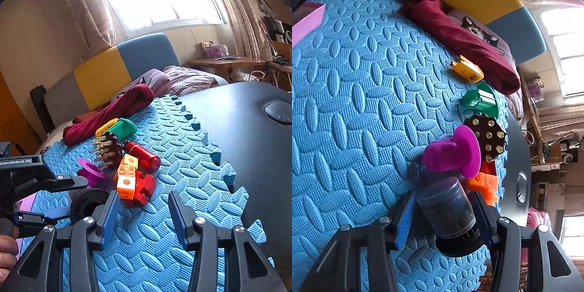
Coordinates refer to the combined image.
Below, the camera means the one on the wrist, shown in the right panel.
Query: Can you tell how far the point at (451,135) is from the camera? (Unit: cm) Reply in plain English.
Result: 17.8 cm.
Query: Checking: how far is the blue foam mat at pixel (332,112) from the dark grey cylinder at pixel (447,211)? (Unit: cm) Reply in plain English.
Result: About 12.4 cm, straight-line.
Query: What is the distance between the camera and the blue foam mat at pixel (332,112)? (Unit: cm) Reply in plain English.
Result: Its depth is about 8.8 cm.
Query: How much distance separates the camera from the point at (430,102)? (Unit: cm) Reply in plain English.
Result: It's about 16.2 cm away.
